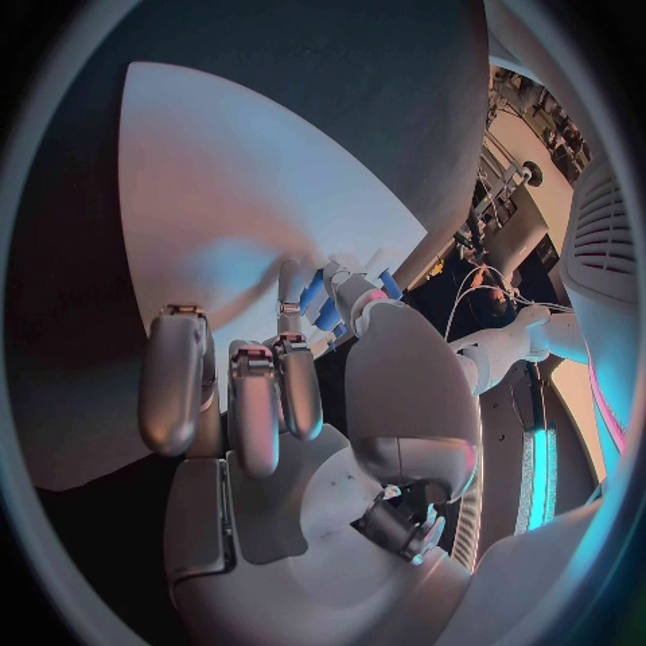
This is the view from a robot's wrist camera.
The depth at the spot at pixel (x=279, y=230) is 98 millimeters.
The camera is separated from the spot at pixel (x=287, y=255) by 118 millimeters.
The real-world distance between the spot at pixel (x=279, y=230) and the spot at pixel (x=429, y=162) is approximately 162 millimeters.
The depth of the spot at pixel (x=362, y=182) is 107 millimeters.
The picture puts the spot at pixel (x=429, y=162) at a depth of 133 millimeters.
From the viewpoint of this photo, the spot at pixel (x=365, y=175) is 104 millimeters away.
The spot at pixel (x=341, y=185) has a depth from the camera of 98 millimeters.
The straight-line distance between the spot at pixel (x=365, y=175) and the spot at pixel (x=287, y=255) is 69 millimeters.
